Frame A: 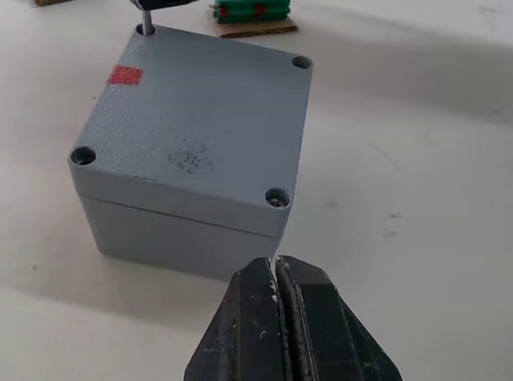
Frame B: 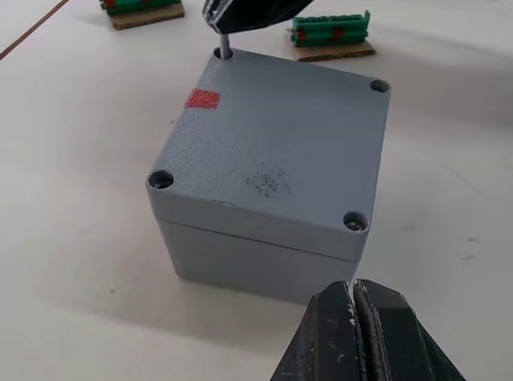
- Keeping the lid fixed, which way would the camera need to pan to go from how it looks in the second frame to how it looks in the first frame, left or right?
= right
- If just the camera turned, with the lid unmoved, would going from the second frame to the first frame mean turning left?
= no
